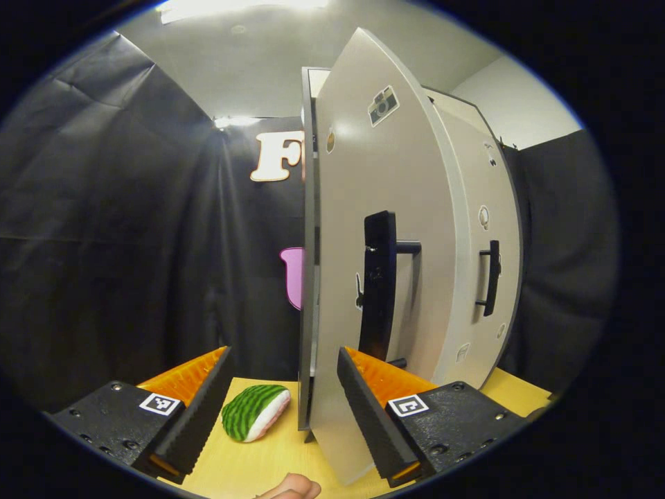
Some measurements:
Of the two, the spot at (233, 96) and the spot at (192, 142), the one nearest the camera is the spot at (192, 142).
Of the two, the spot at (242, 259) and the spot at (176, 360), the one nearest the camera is the spot at (176, 360).
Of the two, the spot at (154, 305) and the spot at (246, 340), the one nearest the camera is the spot at (154, 305).
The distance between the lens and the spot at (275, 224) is 88.4 cm.
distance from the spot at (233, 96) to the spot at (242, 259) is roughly 88.9 cm
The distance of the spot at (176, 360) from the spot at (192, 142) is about 90.9 cm.
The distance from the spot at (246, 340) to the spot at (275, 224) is 60.3 cm.
